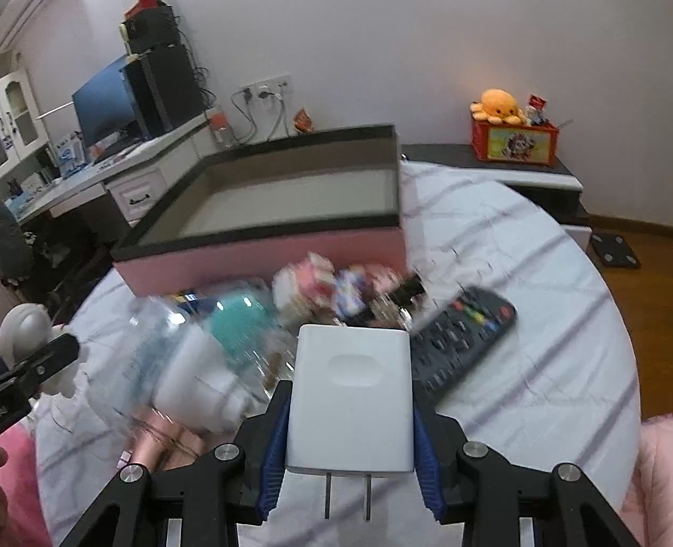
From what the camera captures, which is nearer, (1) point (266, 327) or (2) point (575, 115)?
(1) point (266, 327)

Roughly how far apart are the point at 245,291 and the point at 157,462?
140mm

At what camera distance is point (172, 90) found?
3.528 ft

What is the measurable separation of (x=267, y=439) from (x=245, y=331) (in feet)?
0.47

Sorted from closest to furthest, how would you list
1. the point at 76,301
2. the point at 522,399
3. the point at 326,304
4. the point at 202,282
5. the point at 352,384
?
1. the point at 352,384
2. the point at 522,399
3. the point at 326,304
4. the point at 202,282
5. the point at 76,301

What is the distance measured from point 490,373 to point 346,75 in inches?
53.50

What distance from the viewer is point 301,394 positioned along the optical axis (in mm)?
95

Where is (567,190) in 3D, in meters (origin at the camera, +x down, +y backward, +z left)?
(-0.324, -0.944, -0.822)

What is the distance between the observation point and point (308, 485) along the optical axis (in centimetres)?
14.4

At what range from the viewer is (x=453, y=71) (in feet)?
3.58

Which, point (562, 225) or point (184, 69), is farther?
point (184, 69)

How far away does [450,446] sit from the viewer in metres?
0.07

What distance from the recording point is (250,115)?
1.36m

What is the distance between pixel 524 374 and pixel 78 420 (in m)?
0.34

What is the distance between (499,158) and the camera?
3.579 ft

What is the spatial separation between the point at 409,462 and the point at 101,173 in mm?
1423

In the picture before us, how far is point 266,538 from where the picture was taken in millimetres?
122

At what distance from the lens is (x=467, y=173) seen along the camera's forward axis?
0.37m

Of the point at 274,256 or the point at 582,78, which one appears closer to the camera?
the point at 274,256

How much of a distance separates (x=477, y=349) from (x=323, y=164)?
1.109 ft

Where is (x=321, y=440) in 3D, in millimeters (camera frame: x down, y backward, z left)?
(48, -86, 5)

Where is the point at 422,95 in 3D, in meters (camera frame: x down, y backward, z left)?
(-0.753, -1.191, -0.347)

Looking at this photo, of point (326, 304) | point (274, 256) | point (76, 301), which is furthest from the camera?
point (76, 301)
